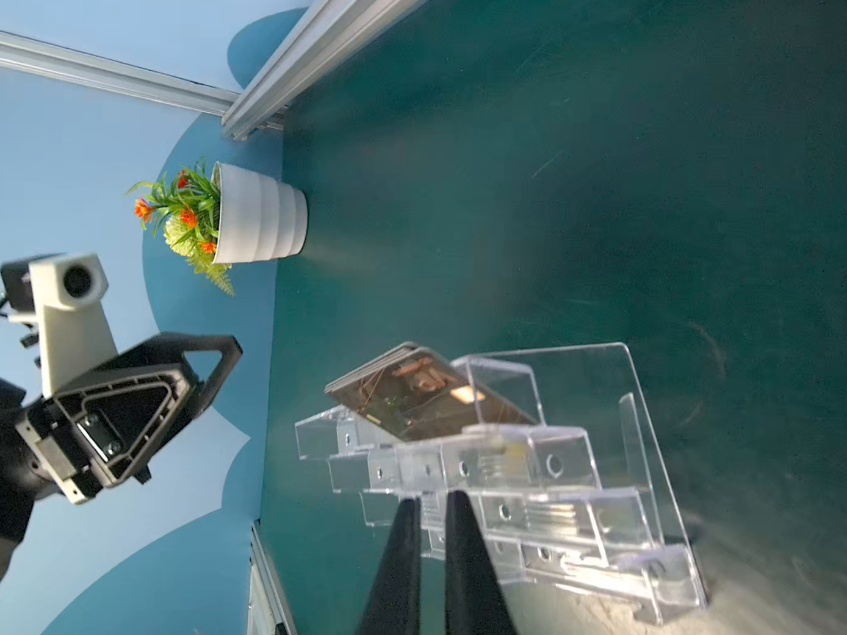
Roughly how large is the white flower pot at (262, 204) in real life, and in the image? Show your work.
Real size ≈ 11.6 cm
Edge pixels: (220, 213), (307, 212)
Apparent size = sqrt((307 - 220)^2 + (213 - 212)^2) = 87 px
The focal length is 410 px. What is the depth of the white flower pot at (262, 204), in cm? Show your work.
Distance from the camera = focal length * real size / apparent size = 410 * 11.6 / 87 = 54.7 cm
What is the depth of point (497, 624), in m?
0.061
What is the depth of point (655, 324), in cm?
18.5
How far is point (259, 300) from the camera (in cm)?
75.1
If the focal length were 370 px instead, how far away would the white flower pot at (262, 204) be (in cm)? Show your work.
Distance from the camera = focal length * real size / apparent size = 370 * 11.6 / 87 = 49.3 cm
